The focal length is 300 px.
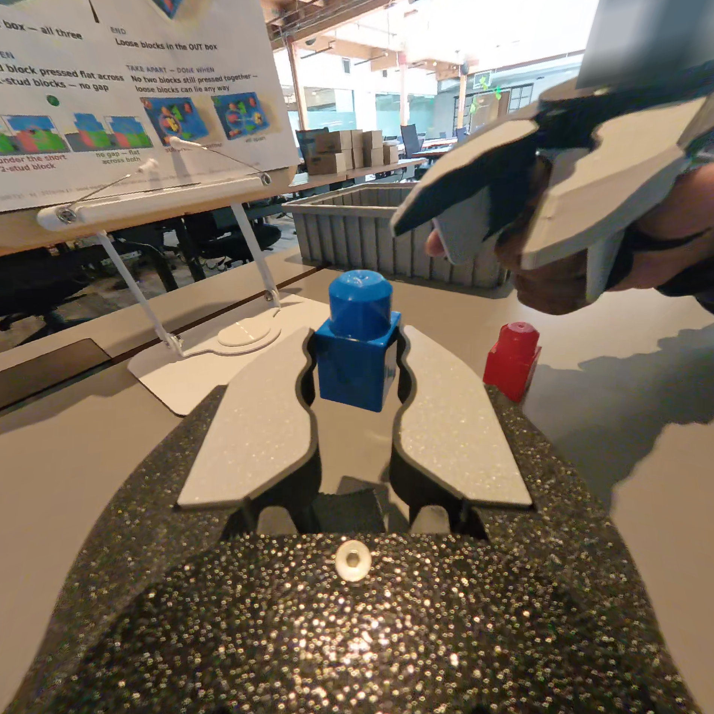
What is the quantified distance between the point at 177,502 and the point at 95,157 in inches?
12.84

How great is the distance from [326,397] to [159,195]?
0.870 feet

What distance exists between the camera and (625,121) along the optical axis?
115 mm

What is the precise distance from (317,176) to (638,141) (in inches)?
109.54

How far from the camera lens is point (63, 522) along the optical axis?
0.19 meters

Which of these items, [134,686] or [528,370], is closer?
[134,686]

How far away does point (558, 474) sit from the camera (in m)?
0.07

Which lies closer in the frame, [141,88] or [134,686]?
[134,686]

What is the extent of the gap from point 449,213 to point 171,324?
1.330 ft

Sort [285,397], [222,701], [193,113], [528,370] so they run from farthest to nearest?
[193,113]
[528,370]
[285,397]
[222,701]

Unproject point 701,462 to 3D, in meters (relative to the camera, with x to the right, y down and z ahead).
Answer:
(0.215, 0.066, 0.188)

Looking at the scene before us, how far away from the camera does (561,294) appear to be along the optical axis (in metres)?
0.18

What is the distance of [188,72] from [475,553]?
0.42 metres

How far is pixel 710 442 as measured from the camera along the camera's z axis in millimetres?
199

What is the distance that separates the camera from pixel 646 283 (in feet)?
0.60

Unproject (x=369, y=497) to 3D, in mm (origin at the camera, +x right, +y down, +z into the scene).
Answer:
(8, 88, 186)

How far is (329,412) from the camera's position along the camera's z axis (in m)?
0.25

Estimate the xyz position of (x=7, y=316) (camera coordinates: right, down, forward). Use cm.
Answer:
(-194.2, -22.1, 167.6)

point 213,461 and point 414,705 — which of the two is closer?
point 414,705

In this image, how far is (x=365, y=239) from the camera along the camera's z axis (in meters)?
0.50

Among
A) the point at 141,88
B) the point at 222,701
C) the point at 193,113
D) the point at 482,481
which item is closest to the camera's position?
the point at 222,701

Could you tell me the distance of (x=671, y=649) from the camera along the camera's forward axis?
0.407ft

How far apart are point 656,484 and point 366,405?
18.6 cm
